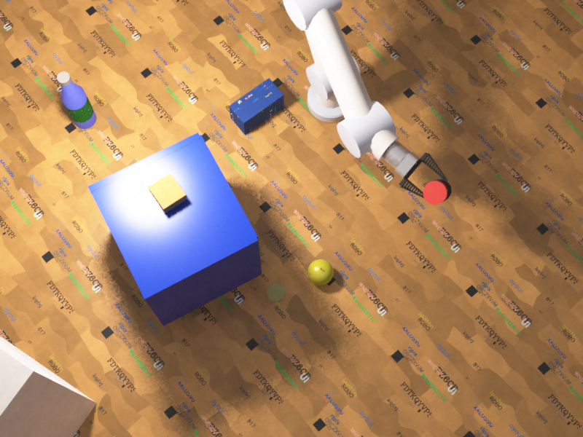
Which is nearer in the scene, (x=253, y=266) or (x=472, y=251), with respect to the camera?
(x=253, y=266)

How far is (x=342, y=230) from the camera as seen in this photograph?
84.78 inches

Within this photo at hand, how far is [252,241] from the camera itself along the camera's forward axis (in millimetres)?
1837

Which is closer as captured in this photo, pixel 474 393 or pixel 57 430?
pixel 57 430

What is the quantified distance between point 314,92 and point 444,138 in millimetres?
360

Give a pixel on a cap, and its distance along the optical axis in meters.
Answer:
(276, 292), 2.091 meters

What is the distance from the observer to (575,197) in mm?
2186

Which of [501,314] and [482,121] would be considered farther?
[482,121]

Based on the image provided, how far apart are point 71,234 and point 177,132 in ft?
1.239

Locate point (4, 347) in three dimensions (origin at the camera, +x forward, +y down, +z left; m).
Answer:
(1.781, 0.269, 0.596)

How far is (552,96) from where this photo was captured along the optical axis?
89.51 inches

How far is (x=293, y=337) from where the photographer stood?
2.068 meters

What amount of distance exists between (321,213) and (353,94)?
1.179ft

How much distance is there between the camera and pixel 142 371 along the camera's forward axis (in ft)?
6.693

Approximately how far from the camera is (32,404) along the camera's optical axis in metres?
1.605

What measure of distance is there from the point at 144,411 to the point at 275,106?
82.7cm

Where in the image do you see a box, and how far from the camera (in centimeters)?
(256, 106), 217.6 centimeters

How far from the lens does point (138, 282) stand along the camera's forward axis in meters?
1.808

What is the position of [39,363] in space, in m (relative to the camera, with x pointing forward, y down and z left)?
(2.028, 0.344, 0.596)
